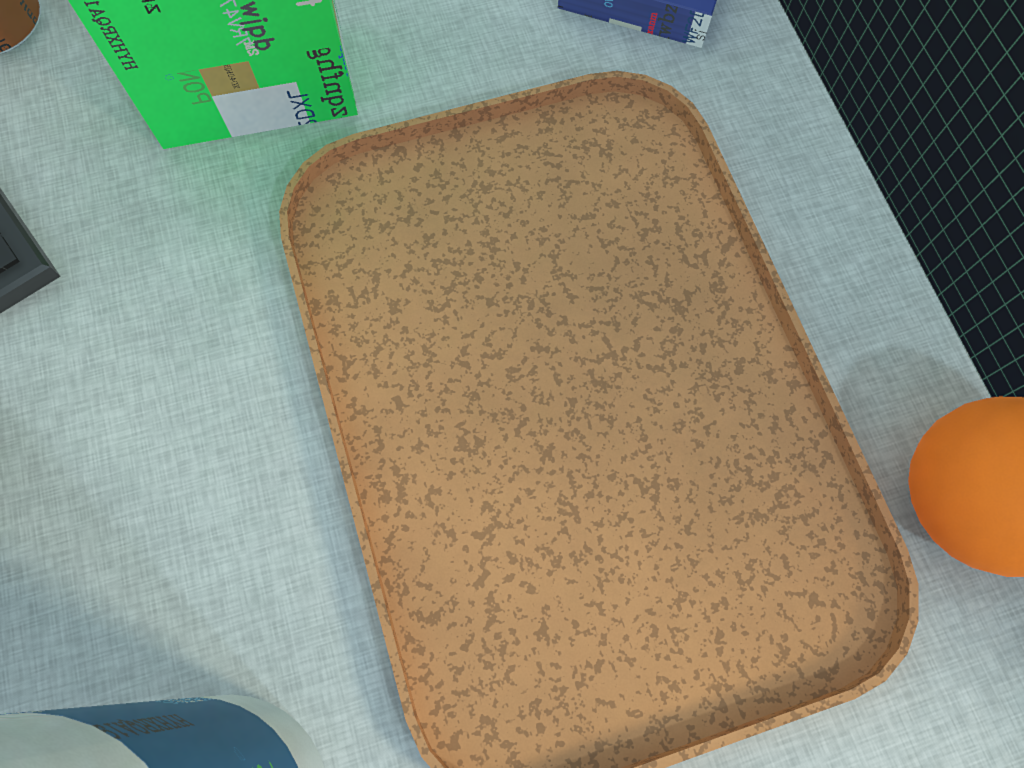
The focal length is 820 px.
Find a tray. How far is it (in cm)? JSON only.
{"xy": [586, 435], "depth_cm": 37.4}
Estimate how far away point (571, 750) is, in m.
0.331
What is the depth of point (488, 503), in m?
0.363
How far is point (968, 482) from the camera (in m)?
0.316
